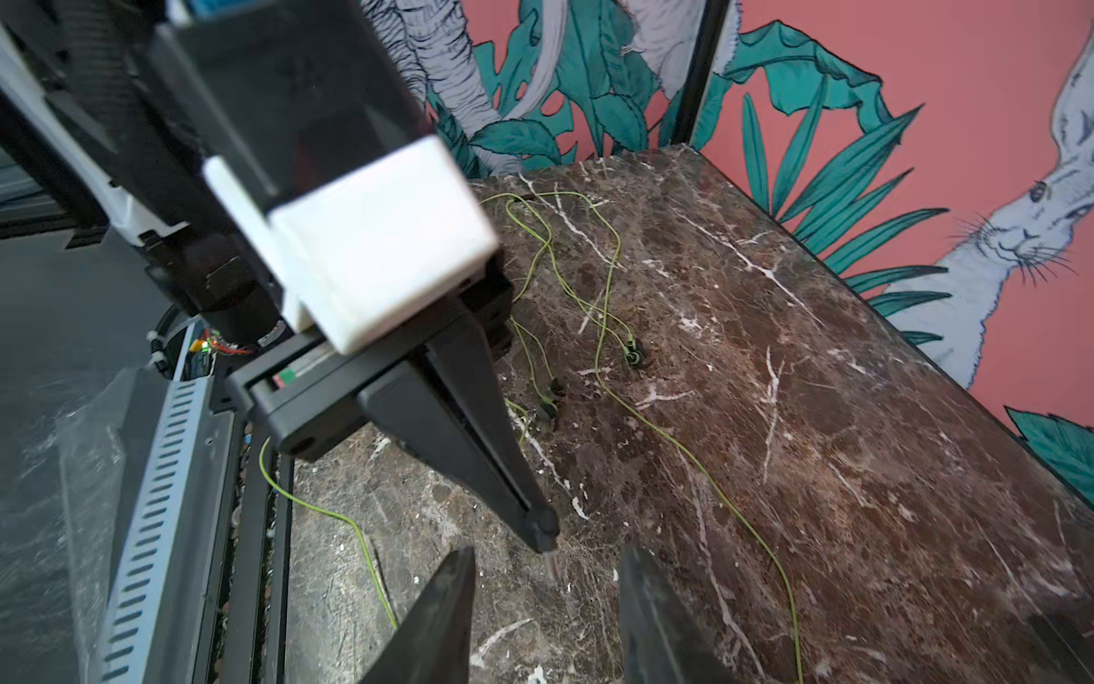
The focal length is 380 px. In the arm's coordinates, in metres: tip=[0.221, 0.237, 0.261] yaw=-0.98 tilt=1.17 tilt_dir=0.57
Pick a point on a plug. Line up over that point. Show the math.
Plug: pixel (635, 355)
Where the gripper would land: (526, 660)
Gap right in the image ≈ 0.117 m
Gap up in the image ≈ 0.264 m
Image right, in the arm's axes = (cos(yaw), sin(yaw)) = (cos(-0.98), sin(-0.98)) = (0.557, -0.830)
Image up, in the arm's axes = (-sin(yaw), cos(yaw)) = (0.830, 0.557)
Move = gap right × image right + gap up × image up = 0.117 × (0.557, -0.830) + 0.264 × (0.830, 0.557) = (0.284, 0.050) m
New position = tip + move = (0.221, 0.237) + (0.284, 0.050) = (0.505, 0.287) m
Length of the move = √(0.284² + 0.050²) = 0.288 m
Lined up before the move (within 0.02 m)? 0.288 ≥ 0.02, so no
